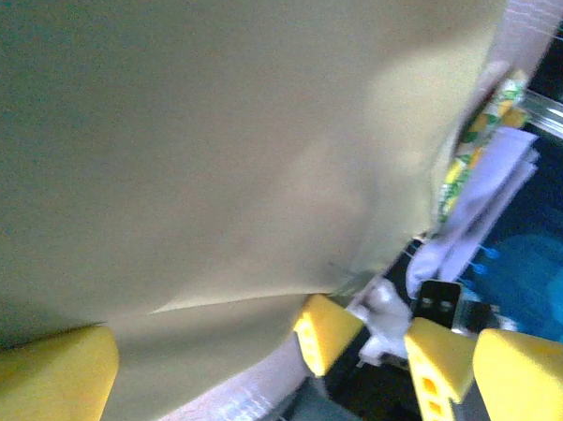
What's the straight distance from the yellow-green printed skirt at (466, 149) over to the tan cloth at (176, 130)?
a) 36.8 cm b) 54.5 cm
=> a
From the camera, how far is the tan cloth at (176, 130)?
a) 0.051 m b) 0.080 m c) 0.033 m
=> b
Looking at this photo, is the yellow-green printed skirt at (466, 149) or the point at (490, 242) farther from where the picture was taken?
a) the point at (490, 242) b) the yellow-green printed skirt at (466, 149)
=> a
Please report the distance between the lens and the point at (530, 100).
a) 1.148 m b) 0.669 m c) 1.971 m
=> b
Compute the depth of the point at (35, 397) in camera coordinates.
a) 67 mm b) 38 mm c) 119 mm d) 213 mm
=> a
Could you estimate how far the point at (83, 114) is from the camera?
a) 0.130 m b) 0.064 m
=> b
